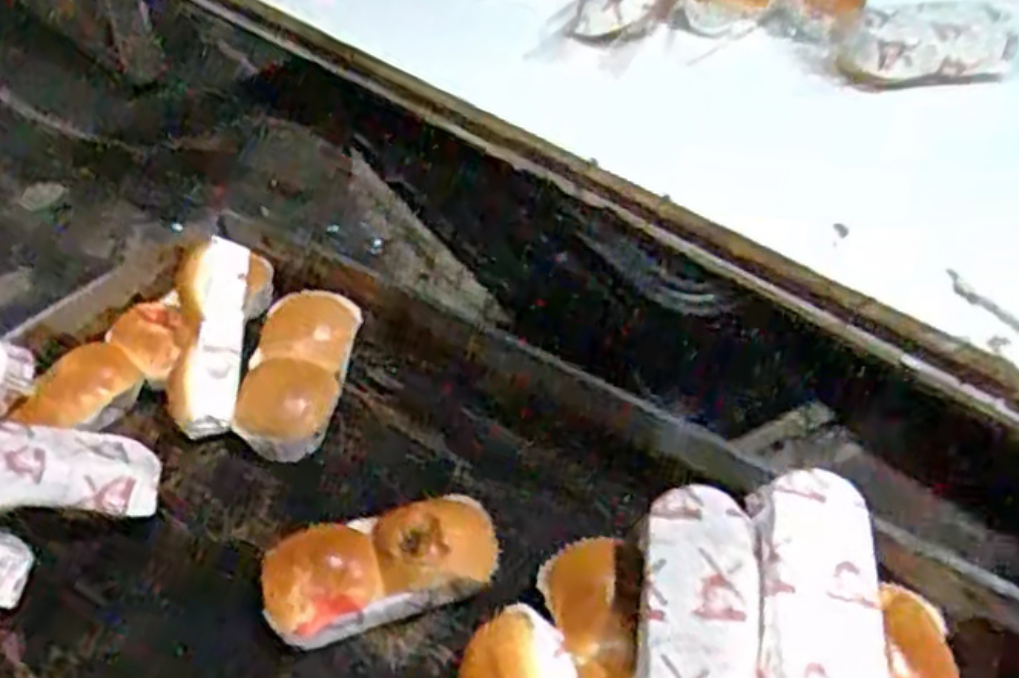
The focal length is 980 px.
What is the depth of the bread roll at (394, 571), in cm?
60.3
